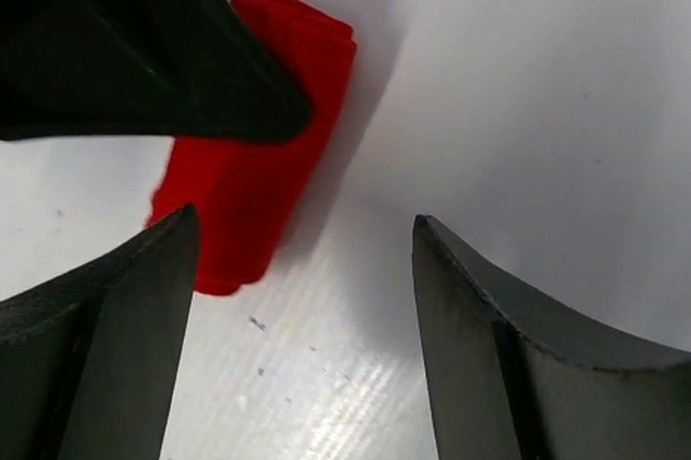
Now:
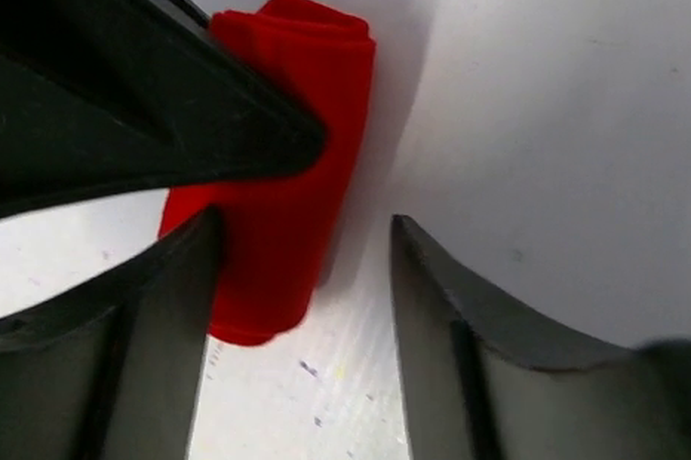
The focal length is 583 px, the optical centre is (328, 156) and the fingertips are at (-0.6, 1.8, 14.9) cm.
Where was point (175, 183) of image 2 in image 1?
[182, 133]
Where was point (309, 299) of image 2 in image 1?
[269, 260]
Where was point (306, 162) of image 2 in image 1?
[292, 134]
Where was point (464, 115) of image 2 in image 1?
[424, 114]
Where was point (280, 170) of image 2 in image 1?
[273, 136]
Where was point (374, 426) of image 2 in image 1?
[313, 374]
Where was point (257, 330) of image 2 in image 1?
[224, 281]
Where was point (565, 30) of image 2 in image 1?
[512, 57]
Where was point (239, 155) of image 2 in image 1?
[240, 118]
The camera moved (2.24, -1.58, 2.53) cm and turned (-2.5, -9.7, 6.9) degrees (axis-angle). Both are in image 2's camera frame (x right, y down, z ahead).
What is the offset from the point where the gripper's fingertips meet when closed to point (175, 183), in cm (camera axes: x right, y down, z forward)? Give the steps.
Match in image 1: (182, 133)
Lens distortion: small
With the camera's turn undone = (182, 133) rotated by (2.5, 9.7, -6.9) degrees = (280, 120)
Shift in x = 280 − 175 = 105 px
Pixels from centre = 280 − 328 = -48 px
Depth = (focal length × move right − pixels from centre × move ahead) / shift = (583 × 2.24 − (-48) × 2.53) / 105 = (1305.92 − (-121.44)) / 105 = 1427.36 / 105 = 13.6 cm
Right of the camera = (x − centre x) × depth / focal length = (175 − 328) × 13.6 / 583 = -3.6 cm
Down from the camera = (y − centre y) × depth / focal length = (183 − 156) × 13.6 / 583 = 0.6 cm
From the fingertips = (right, down, depth) − fingertips = (-3.6, 0.6, 13.6) − (-0.6, 1.8, 14.9) = (-3.0, -1.2, -1.3) cm
Between the fingers? maybe
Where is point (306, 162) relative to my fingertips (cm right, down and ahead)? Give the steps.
Match in image 1: (292, 134)
Lens distortion: small
With the camera's turn undone = (292, 134) rotated by (2.5, 9.7, -6.9) degrees = (387, 107)
Shift in x = 387 − 306 = 81 px
Pixels from centre = 387 − 328 = 59 px
Depth = (focal length × move right − pixels from centre × move ahead) / shift = (583 × 2.24 − 59 × 2.53) / 81 = (1305.92 − 149.27) / 81 = 1156.65 / 81 = 14.3 cm
Right of the camera = (x − centre x) × depth / focal length = (306 − 328) × 14.3 / 583 = -0.5 cm
Down from the camera = (y − centre y) × depth / focal length = (162 − 156) × 14.3 / 583 = 0.1 cm
From the fingertips = (right, down, depth) − fingertips = (-0.5, 0.1, 14.3) − (-0.6, 1.8, 14.9) = (0.1, -1.7, -0.6) cm
Between the fingers? maybe
